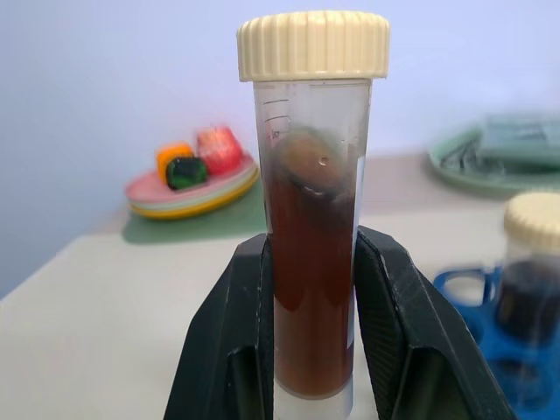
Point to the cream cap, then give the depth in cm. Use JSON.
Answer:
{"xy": [312, 44], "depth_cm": 6.6}

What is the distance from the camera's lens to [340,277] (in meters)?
0.087

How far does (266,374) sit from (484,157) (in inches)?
20.97

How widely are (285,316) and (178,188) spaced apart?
0.438 meters

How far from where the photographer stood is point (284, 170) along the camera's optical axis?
0.078 meters

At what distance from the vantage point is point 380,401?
7.0 centimetres

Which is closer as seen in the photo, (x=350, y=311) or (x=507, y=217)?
(x=350, y=311)

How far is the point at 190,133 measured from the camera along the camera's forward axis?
2.007 ft

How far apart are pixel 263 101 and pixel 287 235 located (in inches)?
1.23

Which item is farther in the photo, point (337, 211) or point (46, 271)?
point (46, 271)

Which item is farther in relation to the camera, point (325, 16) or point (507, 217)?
point (507, 217)

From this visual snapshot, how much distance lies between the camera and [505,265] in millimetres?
171

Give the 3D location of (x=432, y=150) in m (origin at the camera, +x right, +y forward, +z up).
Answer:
(0.251, 0.569, 0.100)

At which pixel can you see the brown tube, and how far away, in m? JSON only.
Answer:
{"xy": [311, 235], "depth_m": 0.081}

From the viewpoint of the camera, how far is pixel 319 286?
3.38 inches

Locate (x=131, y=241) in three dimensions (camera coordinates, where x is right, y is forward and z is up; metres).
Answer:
(-0.201, 0.477, -0.042)

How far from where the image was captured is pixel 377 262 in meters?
0.077

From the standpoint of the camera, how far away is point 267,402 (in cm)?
6.6

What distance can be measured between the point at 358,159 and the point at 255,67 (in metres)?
0.030
